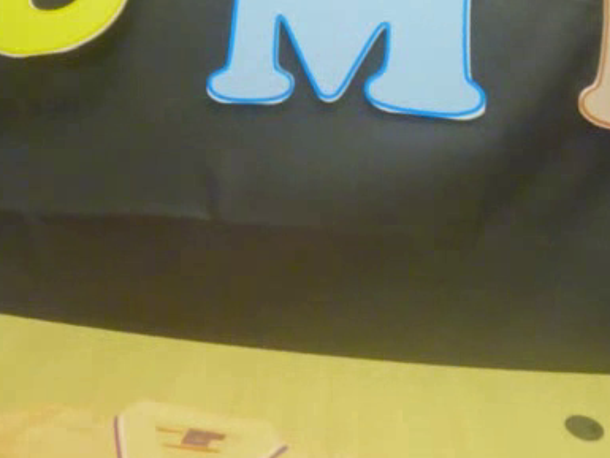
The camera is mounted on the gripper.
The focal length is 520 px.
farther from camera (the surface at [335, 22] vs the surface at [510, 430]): surface at [335, 22]
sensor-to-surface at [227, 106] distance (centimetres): 61.4
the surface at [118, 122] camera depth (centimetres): 62.3
